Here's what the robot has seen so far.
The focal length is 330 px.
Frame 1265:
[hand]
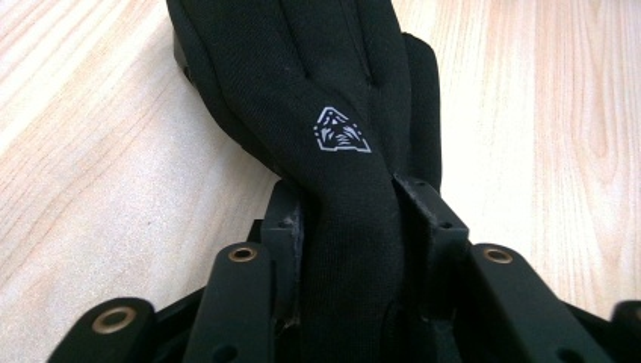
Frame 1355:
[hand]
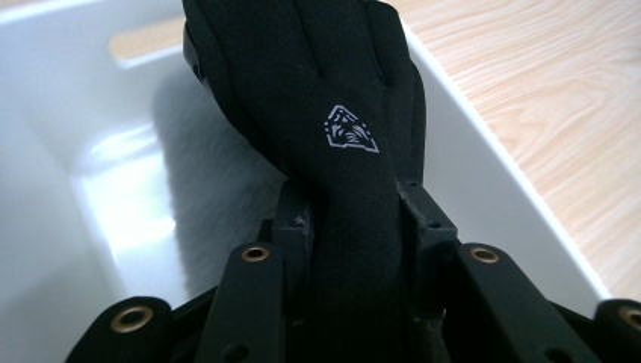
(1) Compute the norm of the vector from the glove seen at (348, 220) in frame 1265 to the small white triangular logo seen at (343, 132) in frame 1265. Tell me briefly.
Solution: Somewhere around 2.4 cm.
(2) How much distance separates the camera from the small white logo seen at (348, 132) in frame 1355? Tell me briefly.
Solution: Somewhere near 9.2 cm.
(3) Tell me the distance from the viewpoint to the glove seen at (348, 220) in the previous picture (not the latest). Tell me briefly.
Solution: It's roughly 8.0 cm from the lens.
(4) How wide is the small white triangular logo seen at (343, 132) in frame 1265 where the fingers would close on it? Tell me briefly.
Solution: The small white triangular logo seen at (343, 132) in frame 1265: about 1.2 cm.
